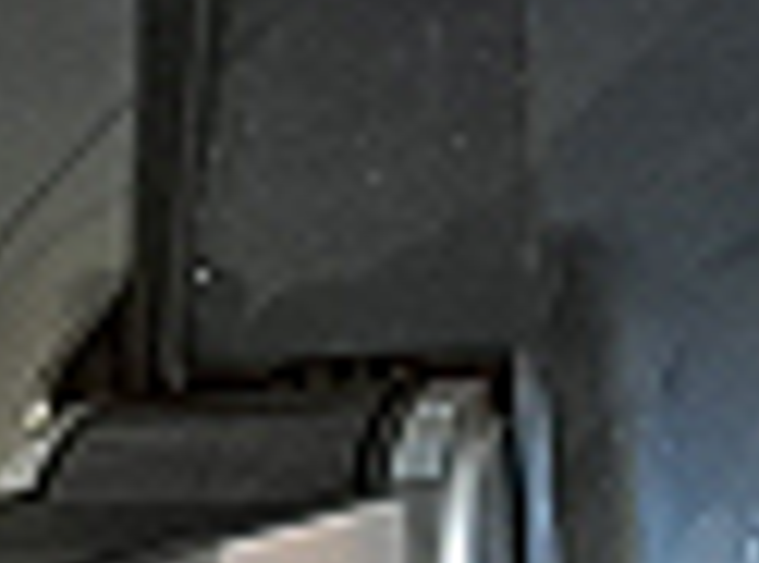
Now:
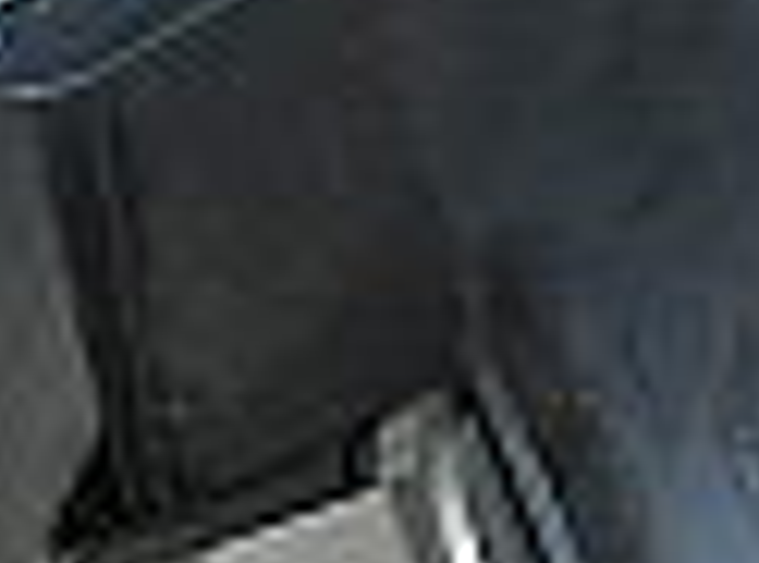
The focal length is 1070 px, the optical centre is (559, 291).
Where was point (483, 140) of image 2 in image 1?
[597, 128]
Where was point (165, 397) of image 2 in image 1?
[197, 262]
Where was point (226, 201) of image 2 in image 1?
[315, 84]
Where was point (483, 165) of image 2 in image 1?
[589, 153]
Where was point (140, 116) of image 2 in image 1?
out of view
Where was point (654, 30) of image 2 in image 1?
out of view
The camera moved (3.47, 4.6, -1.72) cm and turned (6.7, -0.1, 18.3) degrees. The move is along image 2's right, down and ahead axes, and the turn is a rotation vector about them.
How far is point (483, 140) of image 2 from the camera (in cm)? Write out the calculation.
Same point in image 1: (597, 128)
Lens distortion: small
Without the rotation = (597, 128) rotated by (-6.7, 0.1, -18.3) degrees = (566, 248)
Disparity in y = 248 - 140 = 108 px
Pixels from centre = 248 - 291 = -43 px
Depth = (focal length * move down - pixels from centre * move ahead) / disparity = (1070 * 4.6 - (-43) * (-1.72)) / 108 = (4922 - 73.96) / 108 = 4848.04 / 108 = 44.9 cm
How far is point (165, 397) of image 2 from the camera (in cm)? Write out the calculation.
Same point in image 1: (197, 262)
Lens distortion: small
Without the rotation = (197, 262) rotated by (-6.7, 0.1, -18.3) degrees = (225, 501)
Disparity in y = 501 - 397 = 104 px
Pixels from centre = 501 - 291 = 210 px
Depth = (focal length * move down - pixels from centre * move ahead) / disparity = (1070 * 4.6 - 210 * (-1.72)) / 104 = (4922 - (-361.2)) / 104 = 5283.2 / 104 = 50.8 cm
